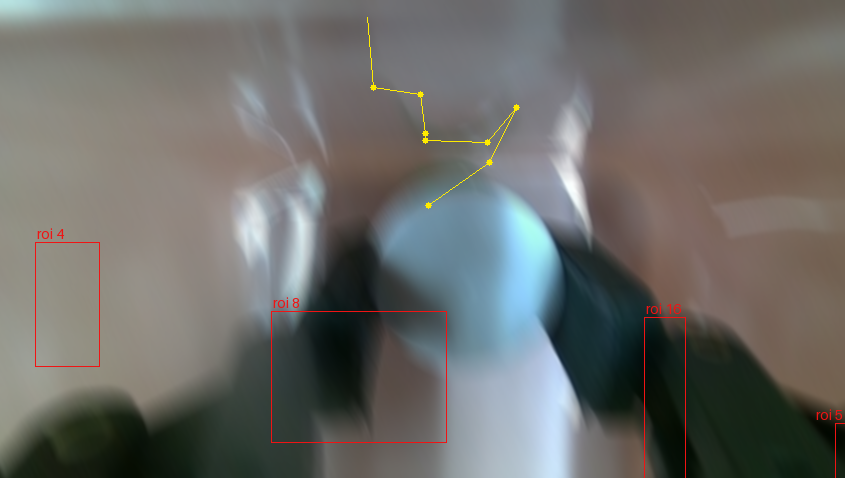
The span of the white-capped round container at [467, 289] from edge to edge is 37mm.
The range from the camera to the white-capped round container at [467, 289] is 86mm.
